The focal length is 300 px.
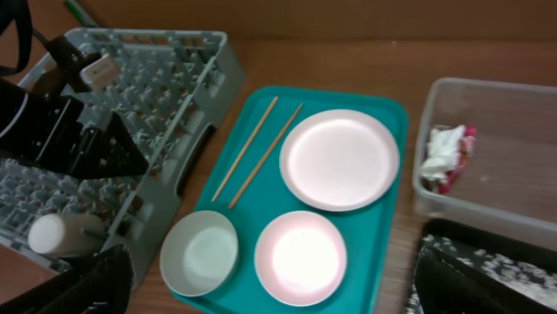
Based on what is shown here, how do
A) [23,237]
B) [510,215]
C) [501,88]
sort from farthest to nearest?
[23,237], [501,88], [510,215]

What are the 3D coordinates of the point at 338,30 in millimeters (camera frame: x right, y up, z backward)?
(127, 266, -620)

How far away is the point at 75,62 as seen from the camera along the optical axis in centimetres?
30.1

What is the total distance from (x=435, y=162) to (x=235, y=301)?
0.34 metres

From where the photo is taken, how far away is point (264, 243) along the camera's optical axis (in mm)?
430

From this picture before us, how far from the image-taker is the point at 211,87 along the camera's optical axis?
563 mm

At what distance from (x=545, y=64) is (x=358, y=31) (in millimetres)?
321

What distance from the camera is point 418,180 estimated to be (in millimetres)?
356

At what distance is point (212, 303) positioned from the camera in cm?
43.3

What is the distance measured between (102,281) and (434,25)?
2.111ft

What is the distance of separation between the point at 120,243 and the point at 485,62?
0.68 meters

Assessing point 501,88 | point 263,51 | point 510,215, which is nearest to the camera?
point 510,215

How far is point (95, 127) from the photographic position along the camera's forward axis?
0.28 metres

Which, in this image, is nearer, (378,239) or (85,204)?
(378,239)

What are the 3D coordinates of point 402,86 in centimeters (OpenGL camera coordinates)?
(23.0, 13.2, -55.1)

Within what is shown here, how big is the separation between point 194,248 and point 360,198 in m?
0.27

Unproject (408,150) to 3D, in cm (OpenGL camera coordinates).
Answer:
(21.1, 1.1, -48.2)

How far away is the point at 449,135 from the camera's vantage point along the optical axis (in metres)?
0.44

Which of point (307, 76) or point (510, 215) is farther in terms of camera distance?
point (307, 76)

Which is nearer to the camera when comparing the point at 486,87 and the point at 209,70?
the point at 486,87

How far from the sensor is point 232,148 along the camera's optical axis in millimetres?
561

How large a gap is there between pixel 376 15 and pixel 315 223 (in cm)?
41.4

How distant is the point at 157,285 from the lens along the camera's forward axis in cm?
47.1
